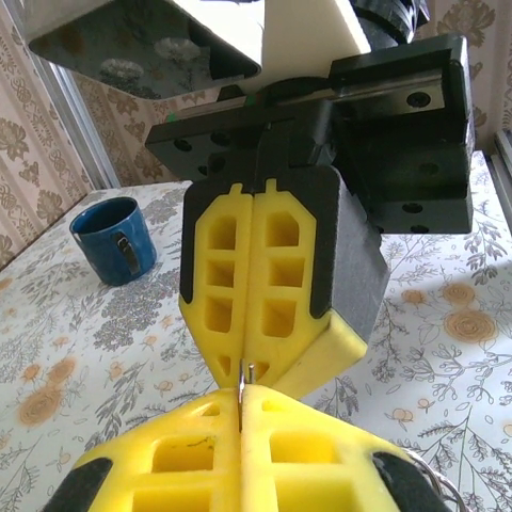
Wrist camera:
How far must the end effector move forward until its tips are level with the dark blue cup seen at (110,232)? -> Close to 380mm.
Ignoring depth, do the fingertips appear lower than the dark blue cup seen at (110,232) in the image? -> Yes.
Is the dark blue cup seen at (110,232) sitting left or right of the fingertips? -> From what I can see, left.
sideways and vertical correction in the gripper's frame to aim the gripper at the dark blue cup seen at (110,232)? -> Go 148mm to the left and 114mm down.
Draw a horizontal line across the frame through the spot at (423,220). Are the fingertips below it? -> Yes.
